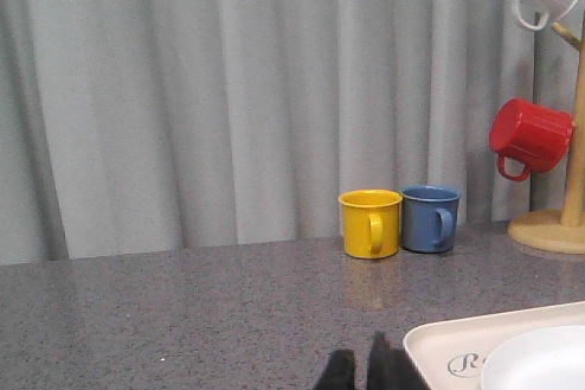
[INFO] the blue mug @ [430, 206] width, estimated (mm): 67
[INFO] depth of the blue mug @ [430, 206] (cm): 68
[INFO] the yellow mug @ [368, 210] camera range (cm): 67
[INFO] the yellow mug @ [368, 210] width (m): 0.07
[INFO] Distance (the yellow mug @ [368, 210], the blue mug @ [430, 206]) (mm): 75
